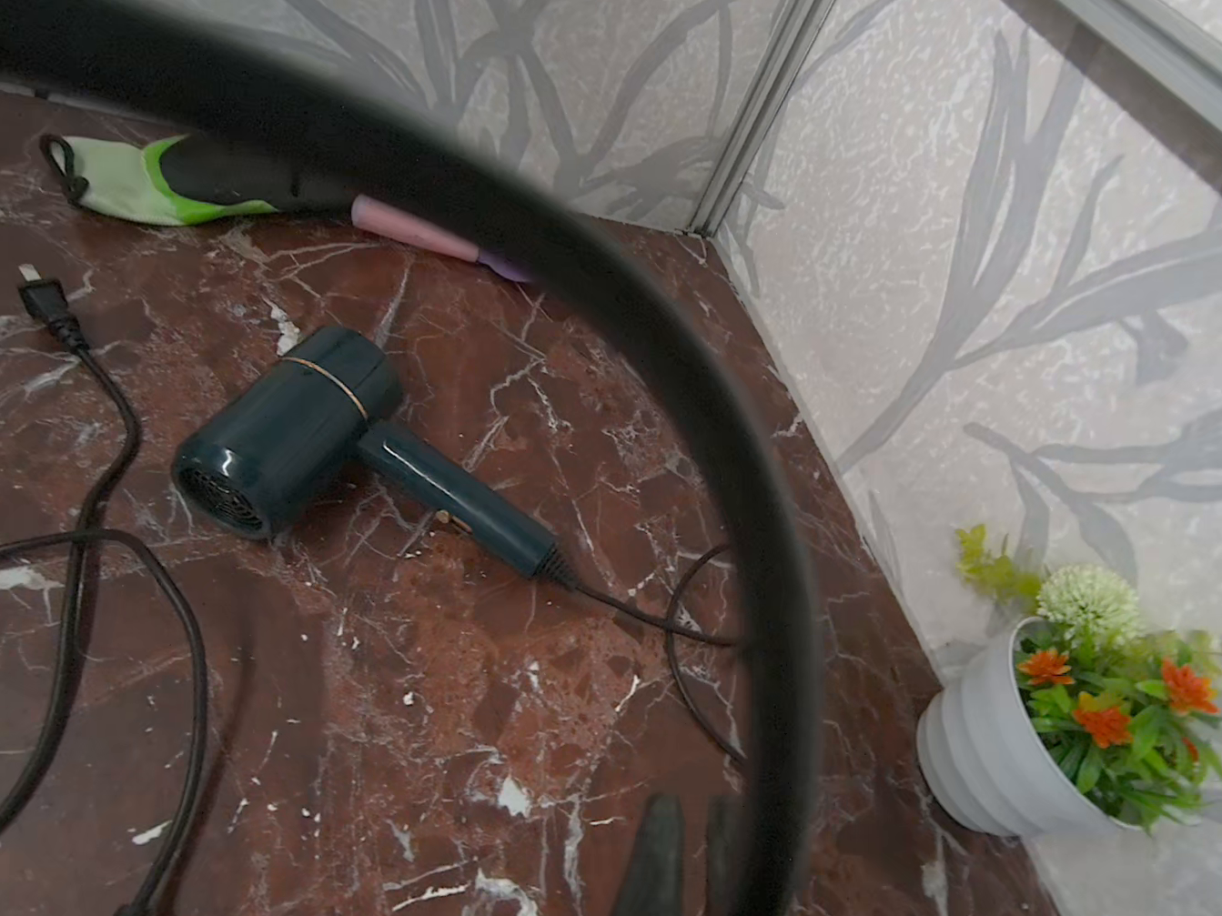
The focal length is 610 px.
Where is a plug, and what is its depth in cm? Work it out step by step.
Position in the image: (44, 295)
Opposite edges: (28, 264), (67, 349)
Size in pixels = √((67 - 28)² + (349 - 264)²) = 94 px
Actual size ≈ 5.2 cm
Distance from the camera = focal length × actual size / size in pixels = 610 × 5.2 / 94 = 33.7 cm
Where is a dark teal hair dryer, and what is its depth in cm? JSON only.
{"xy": [262, 458], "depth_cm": 32.7}
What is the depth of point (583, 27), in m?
0.630
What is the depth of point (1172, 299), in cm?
41.8
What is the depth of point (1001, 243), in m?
0.516
